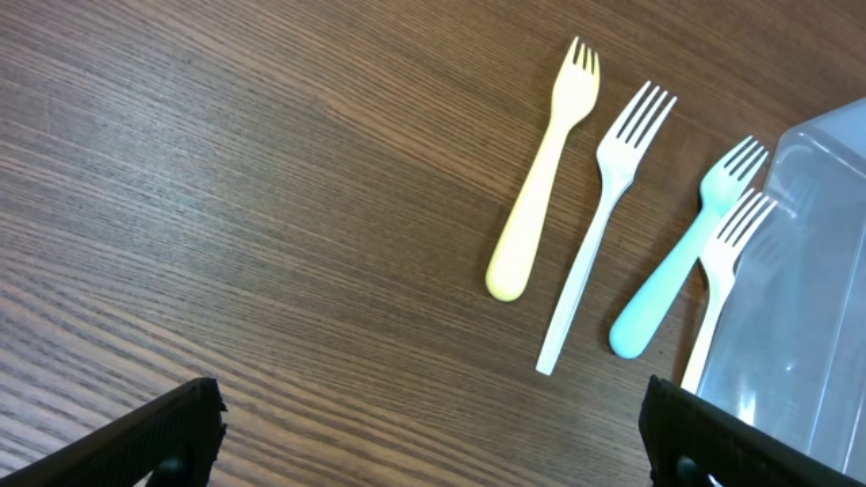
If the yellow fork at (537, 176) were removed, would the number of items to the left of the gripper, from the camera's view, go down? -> no
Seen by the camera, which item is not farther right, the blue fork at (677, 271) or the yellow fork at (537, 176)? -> the yellow fork
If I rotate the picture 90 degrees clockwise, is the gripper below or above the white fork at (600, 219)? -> above
